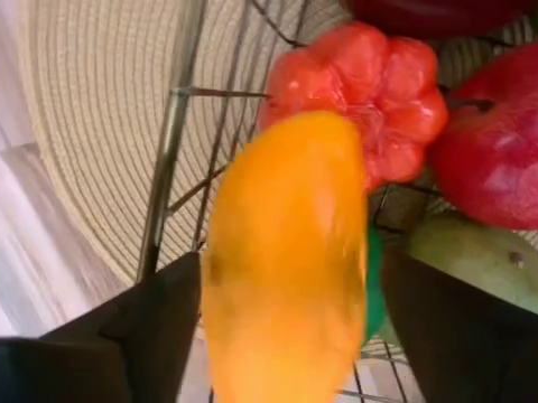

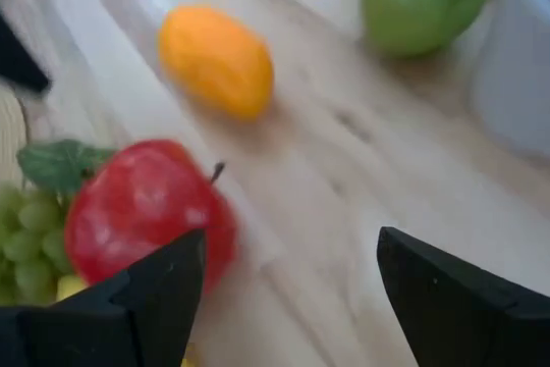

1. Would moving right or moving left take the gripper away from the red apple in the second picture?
Right
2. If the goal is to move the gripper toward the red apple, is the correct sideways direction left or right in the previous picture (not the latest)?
Right
